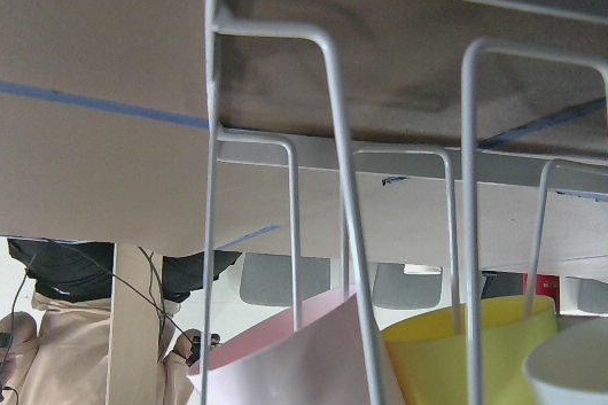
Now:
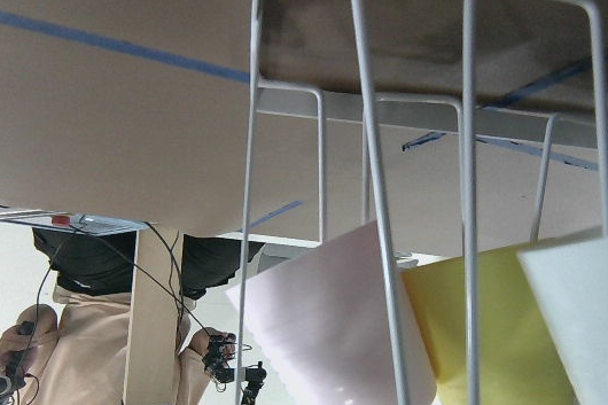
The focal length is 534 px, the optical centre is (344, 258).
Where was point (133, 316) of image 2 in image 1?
[113, 326]
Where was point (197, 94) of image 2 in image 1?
[154, 138]
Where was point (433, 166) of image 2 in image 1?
[417, 197]
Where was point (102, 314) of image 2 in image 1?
[83, 322]
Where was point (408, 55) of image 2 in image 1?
[387, 103]
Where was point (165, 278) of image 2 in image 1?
[145, 286]
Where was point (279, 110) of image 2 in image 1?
[244, 159]
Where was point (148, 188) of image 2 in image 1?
[114, 217]
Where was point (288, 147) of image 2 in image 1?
[260, 182]
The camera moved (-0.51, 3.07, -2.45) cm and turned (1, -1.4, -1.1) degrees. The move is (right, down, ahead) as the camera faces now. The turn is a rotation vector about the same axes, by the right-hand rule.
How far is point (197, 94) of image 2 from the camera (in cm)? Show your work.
Same point in image 1: (154, 138)
Lens distortion: small
With the camera's turn undone = (154, 138) rotated by (-1, 1.4, 1.1) degrees = (171, 145)
Parallax in y = 145 - 94 = 51 px
Pixels from centre = 145 - 258 = -113 px
Depth = (focal length · move down - pixels from centre · move ahead) / parallax = (534 · 3.07 - (-113) · (-2.45)) / 51 = (1639.38 - 276.85) / 51 = 1362.53 / 51 = 26.7 cm
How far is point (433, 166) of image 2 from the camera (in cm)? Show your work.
Same point in image 1: (417, 197)
Lens distortion: small
With the camera's turn undone = (417, 197) rotated by (-1, 1.4, 1.1) degrees = (431, 208)
Parallax in y = 208 - 166 = 42 px
Pixels from centre = 208 - 258 = -50 px
Depth = (focal length · move down - pixels from centre · move ahead) / parallax = (534 · 3.07 - (-50) · (-2.45)) / 42 = (1639.38 - 122.5) / 42 = 1516.88 / 42 = 36.1 cm
